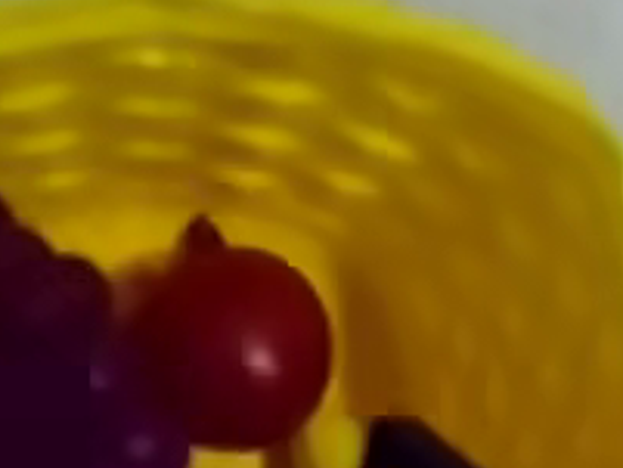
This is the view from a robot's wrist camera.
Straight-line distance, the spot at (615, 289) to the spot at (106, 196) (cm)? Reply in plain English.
Just about 13.4cm.
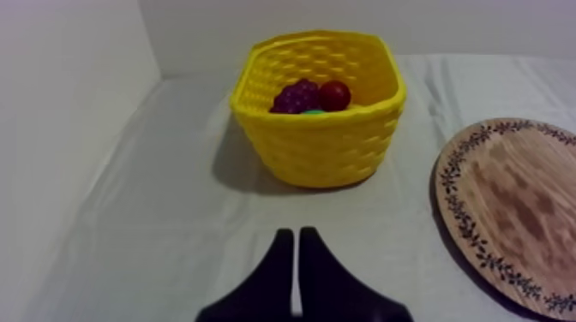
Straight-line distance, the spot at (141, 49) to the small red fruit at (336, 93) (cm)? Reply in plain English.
Just about 45.2cm.
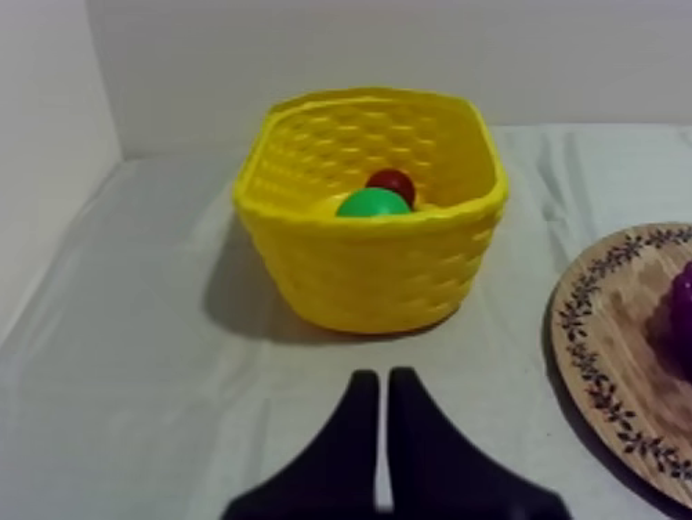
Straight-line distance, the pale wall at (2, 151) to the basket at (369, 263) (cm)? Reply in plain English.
Just about 40.5cm.
